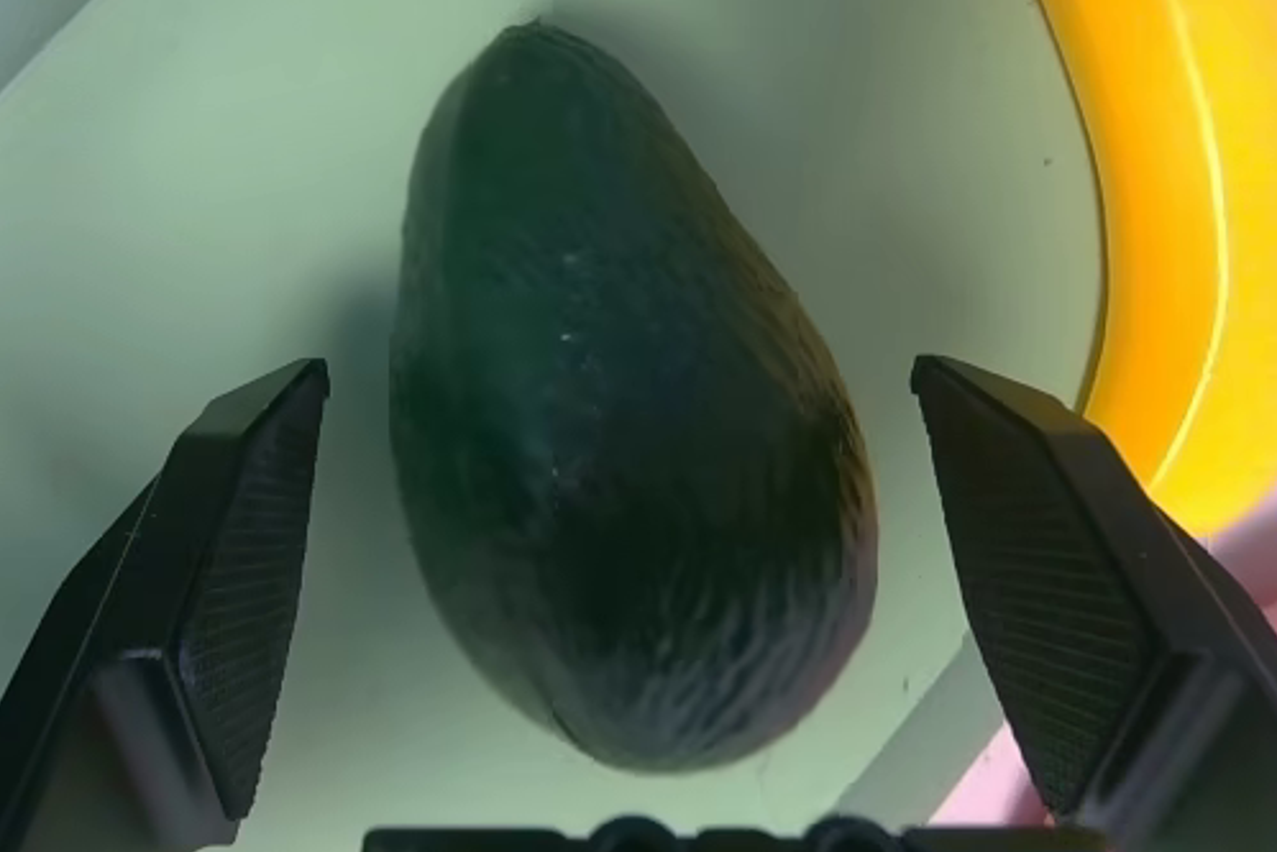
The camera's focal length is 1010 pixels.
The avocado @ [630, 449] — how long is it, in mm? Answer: Approx. 82 millimeters.
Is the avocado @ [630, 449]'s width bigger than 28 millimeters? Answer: Yes.
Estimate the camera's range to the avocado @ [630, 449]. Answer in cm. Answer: Approx. 10.8 centimeters.
